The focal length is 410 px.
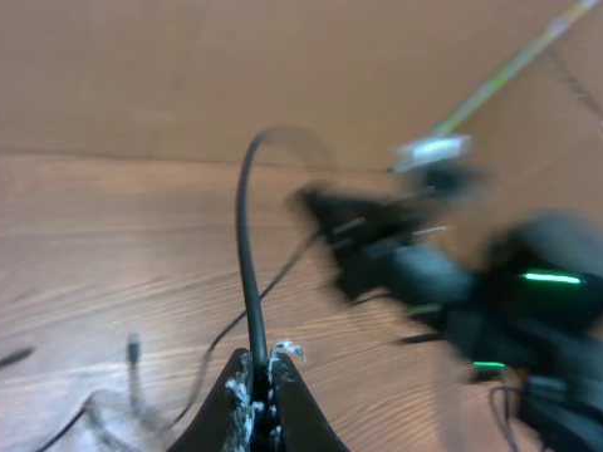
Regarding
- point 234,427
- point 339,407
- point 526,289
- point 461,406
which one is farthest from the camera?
point 461,406

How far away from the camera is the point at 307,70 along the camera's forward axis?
2.452 ft

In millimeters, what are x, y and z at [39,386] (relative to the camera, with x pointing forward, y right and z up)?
(486, -331, -203)

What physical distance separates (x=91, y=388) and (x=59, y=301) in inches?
5.14

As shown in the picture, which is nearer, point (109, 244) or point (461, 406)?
point (109, 244)

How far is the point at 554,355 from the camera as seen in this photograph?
27.2 cm

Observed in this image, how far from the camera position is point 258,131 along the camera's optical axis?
835 mm

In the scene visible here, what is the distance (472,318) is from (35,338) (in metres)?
0.53

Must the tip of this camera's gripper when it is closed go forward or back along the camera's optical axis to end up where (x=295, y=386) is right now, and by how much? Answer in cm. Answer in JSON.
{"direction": "back", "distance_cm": 2.0}

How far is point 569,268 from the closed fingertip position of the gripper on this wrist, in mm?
215

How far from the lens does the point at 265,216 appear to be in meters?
0.85

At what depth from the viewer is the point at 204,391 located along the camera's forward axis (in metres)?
0.59

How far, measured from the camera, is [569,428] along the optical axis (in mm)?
257

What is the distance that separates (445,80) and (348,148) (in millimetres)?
257

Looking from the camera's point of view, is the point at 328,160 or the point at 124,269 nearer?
the point at 124,269

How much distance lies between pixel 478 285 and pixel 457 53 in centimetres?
72.4

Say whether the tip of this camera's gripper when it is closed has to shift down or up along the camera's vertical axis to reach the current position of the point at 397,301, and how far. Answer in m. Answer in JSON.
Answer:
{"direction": "down", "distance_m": 0.023}

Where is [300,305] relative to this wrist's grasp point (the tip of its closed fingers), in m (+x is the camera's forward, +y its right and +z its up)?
(0.679, 0.006, -0.116)

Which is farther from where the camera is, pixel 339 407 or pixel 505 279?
pixel 339 407

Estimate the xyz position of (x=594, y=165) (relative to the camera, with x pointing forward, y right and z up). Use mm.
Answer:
(873, 592, 124)

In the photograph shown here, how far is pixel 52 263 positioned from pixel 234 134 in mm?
414

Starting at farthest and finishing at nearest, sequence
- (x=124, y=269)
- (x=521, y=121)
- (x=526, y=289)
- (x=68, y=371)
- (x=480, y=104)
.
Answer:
1. (x=480, y=104)
2. (x=521, y=121)
3. (x=124, y=269)
4. (x=68, y=371)
5. (x=526, y=289)

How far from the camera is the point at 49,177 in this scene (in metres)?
0.65

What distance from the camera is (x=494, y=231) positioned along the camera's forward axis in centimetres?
103.0

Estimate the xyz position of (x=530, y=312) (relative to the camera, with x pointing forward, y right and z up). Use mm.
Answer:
(264, 141, -53)

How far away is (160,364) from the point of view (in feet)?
1.90

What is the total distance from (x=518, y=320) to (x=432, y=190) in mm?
100
